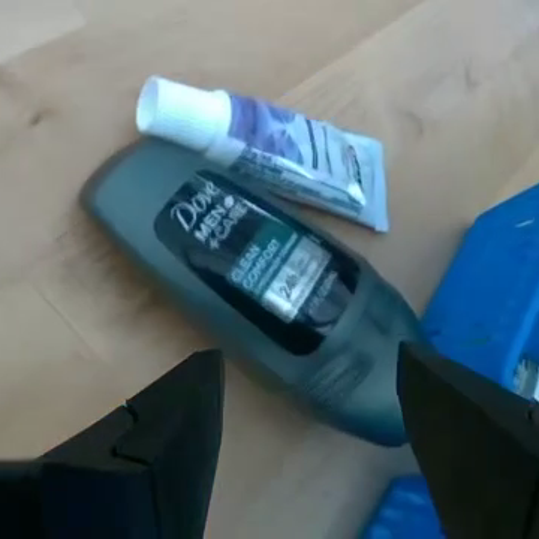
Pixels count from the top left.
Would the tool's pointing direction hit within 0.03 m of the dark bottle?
Yes.
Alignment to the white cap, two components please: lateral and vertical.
Left: 0.032 m, up: 0.052 m.
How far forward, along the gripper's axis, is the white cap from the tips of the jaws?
0.040 m.
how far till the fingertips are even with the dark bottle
0.012 m.
